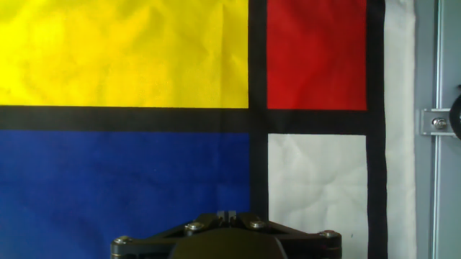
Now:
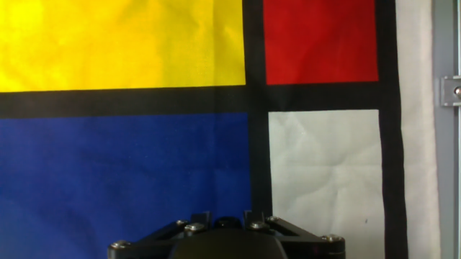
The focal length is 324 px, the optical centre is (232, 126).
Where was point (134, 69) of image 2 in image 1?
[147, 89]
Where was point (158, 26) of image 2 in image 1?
[171, 52]
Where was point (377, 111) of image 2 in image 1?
[364, 136]
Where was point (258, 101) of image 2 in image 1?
[259, 123]
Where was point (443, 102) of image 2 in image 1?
[422, 131]
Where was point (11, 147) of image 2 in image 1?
[27, 157]
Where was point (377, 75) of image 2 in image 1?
[366, 105]
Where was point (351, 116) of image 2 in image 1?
[341, 141]
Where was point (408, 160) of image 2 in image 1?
[390, 182]
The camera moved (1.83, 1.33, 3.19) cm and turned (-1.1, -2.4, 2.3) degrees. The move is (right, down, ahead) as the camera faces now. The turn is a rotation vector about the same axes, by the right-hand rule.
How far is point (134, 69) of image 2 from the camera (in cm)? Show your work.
Match in image 1: (147, 89)
Lens distortion: small
Corrected for the turn = (147, 89) rotated by (1.1, 2.4, -2.3) degrees = (160, 86)
Shift in x = 160 − 134 = 26 px
Pixels from centre = 160 − 232 = -72 px
Depth = (focal length × move right − pixels from centre × move ahead) ÷ shift = (324 × 1.83 − (-72) × 3.19) ÷ 26 = (592.92 − (-229.68)) ÷ 26 = 822.6 ÷ 26 = 31.6 cm
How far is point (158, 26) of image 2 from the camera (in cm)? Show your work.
Match in image 1: (171, 52)
Lens distortion: small
Corrected for the turn = (171, 52) rotated by (1.1, 2.4, -2.3) degrees = (182, 48)
Shift in x = 182 − 158 = 24 px
Pixels from centre = 182 − 232 = -50 px
Depth = (focal length × move right − pixels from centre × move ahead) ÷ shift = (324 × 1.83 − (-50) × 3.19) ÷ 24 = (592.92 − (-159.5)) ÷ 24 = 752.42 ÷ 24 = 31.4 cm
